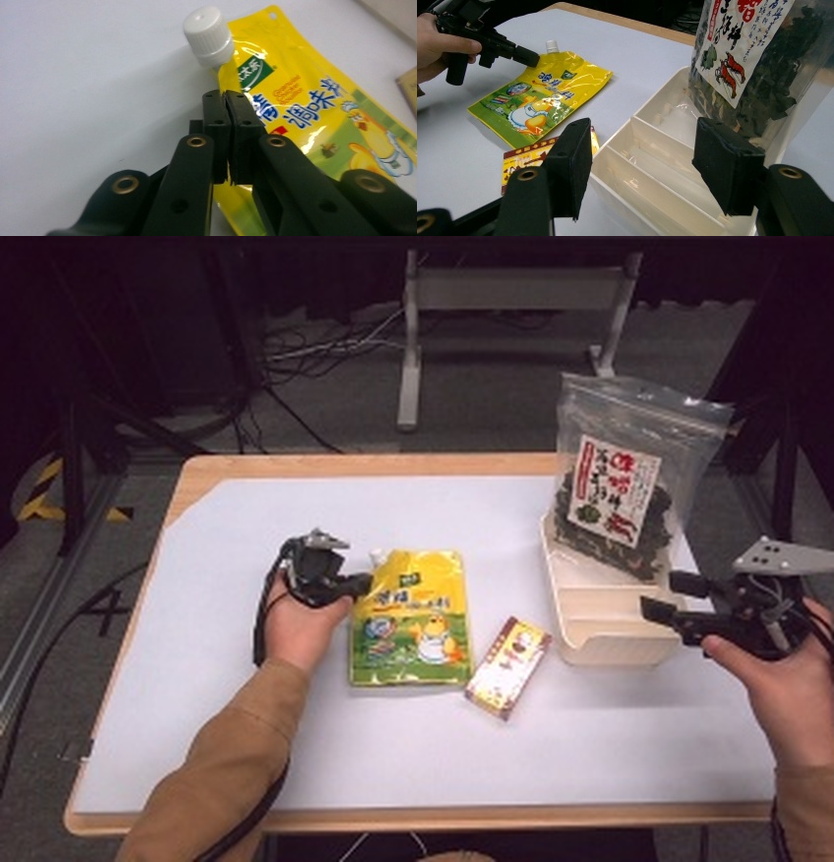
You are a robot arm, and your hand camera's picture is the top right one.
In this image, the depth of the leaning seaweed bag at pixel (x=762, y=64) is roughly 16 cm.
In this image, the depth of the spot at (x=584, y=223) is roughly 23 cm.
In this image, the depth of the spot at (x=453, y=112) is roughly 36 cm.
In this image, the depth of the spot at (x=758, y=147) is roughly 18 cm.
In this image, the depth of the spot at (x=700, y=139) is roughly 9 cm.
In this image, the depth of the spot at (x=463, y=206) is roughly 25 cm.
